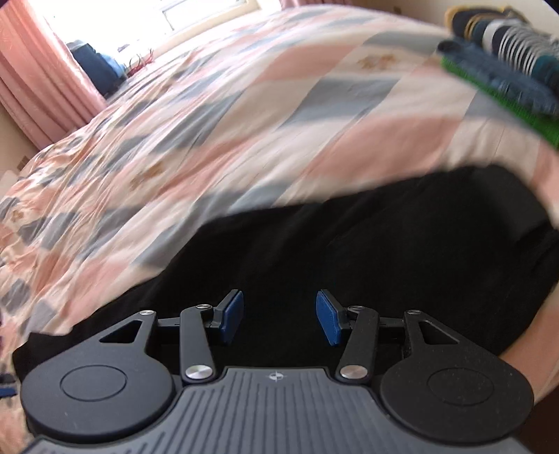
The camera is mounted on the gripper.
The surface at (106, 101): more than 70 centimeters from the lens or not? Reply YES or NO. YES.
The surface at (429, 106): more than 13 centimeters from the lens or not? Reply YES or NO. YES.
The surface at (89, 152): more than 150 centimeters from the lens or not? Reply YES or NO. NO.
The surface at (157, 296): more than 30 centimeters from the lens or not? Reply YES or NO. NO.
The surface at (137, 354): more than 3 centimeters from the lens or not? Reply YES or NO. YES.
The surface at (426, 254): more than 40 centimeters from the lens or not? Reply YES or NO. NO.
